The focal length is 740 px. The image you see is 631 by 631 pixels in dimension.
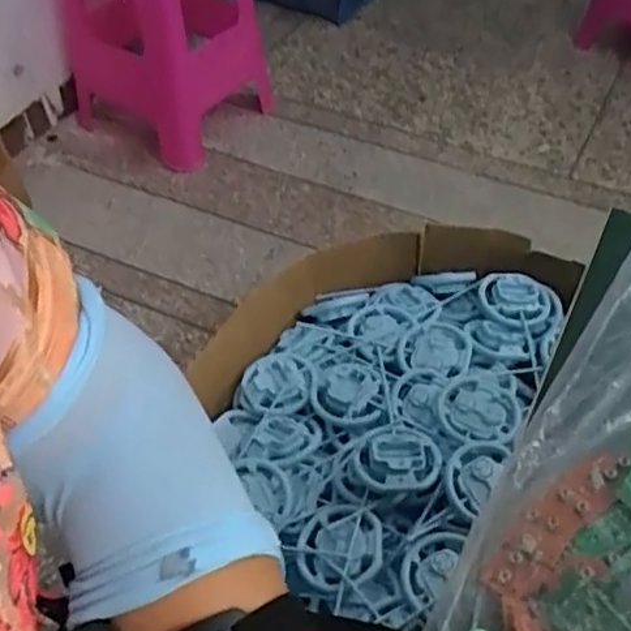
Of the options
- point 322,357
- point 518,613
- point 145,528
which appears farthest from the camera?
point 322,357

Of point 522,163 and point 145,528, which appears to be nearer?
point 145,528

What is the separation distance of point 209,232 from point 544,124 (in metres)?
0.824

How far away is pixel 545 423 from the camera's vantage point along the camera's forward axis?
38.1 centimetres

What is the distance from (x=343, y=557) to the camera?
2.706 ft

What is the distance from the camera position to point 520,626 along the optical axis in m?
0.350

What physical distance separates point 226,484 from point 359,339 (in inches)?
28.21

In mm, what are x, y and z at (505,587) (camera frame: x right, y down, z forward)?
(97, 139, 377)

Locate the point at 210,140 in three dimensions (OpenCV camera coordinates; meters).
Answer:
(-0.248, -0.415, 1.767)

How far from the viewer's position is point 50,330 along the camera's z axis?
277 mm

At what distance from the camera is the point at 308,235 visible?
5.181 feet

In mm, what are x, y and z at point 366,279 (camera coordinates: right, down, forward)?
(80, -55, 1143)

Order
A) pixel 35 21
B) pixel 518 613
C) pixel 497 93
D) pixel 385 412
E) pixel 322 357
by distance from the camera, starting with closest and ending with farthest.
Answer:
1. pixel 518 613
2. pixel 385 412
3. pixel 322 357
4. pixel 35 21
5. pixel 497 93

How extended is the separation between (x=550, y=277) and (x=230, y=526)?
0.830 meters

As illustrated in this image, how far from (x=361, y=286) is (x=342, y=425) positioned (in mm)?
274

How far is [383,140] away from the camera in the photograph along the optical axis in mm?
1718

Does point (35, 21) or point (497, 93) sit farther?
point (497, 93)

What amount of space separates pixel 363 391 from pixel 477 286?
0.266 metres

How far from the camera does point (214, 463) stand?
323mm

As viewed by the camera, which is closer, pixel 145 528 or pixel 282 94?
pixel 145 528

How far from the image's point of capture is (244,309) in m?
1.099

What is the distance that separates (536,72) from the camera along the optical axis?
181.3 cm

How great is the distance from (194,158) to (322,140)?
29.2 centimetres
